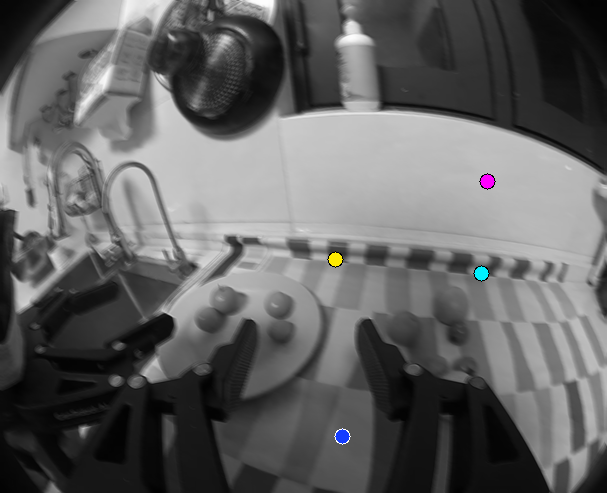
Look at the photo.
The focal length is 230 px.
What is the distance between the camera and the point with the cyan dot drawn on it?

32.6 cm

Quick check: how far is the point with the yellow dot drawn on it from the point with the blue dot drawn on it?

29.1 cm

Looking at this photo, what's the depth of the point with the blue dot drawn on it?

16.9 cm

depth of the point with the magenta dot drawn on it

26.8 cm

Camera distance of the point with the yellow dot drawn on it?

40.8 cm

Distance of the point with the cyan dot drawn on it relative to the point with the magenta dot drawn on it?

15.8 cm

